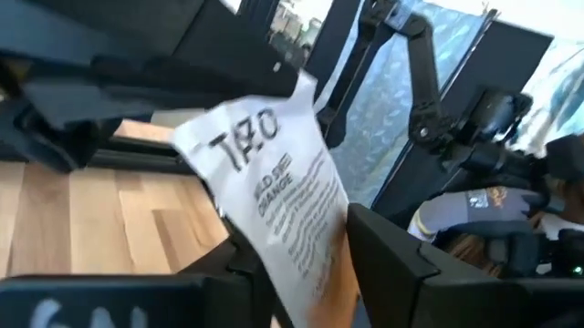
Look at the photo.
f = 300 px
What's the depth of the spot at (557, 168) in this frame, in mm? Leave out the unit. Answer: 438
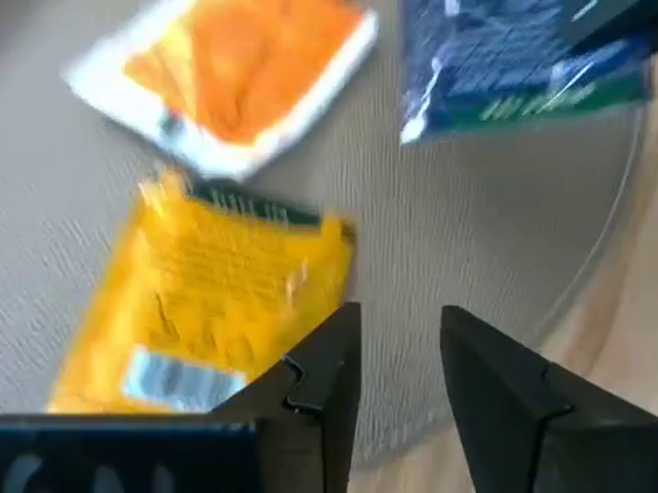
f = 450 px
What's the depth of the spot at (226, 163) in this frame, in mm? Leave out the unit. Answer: 150
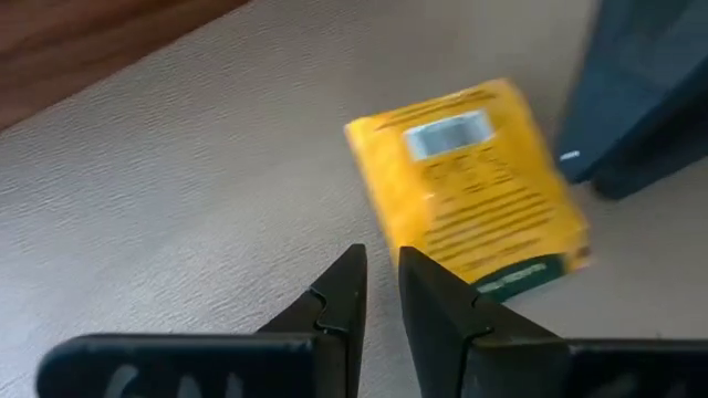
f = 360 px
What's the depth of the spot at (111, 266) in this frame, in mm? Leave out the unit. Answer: 115
